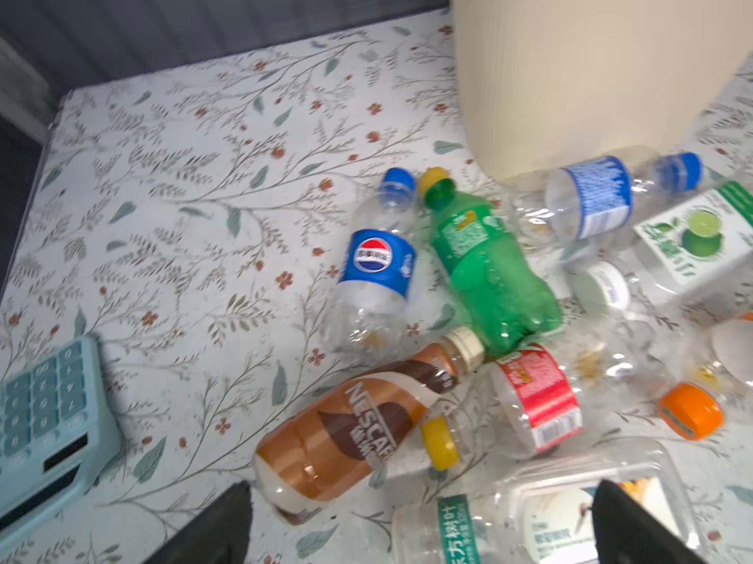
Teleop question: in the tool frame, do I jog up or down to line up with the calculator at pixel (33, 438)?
down
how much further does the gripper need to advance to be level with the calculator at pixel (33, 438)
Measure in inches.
approximately 5.2 in
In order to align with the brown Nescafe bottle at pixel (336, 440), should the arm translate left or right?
left
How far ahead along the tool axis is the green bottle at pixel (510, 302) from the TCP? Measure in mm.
approximately 146 mm
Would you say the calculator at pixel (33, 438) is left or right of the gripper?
left
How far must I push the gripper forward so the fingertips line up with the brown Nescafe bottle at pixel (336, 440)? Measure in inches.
approximately 3.5 in
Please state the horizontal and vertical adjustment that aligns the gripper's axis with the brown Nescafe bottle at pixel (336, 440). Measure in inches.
left: 1.9 in, then down: 2.8 in
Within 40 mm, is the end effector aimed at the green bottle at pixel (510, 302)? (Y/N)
N
